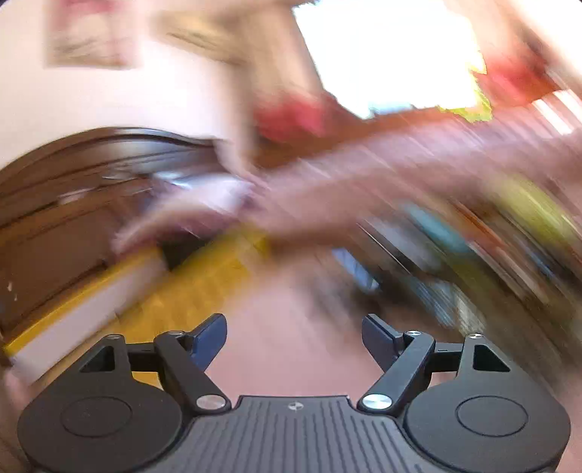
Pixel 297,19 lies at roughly 2.38 meters from the camera.
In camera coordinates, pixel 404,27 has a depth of 2.18 meters.
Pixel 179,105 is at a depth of 1.71 meters.
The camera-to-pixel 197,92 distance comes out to 1.91 meters.
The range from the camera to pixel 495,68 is 1.74 meters.
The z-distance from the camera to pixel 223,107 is 2.28 meters.
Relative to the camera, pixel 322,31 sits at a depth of 2.40 meters.
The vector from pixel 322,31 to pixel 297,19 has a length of 0.31 meters.
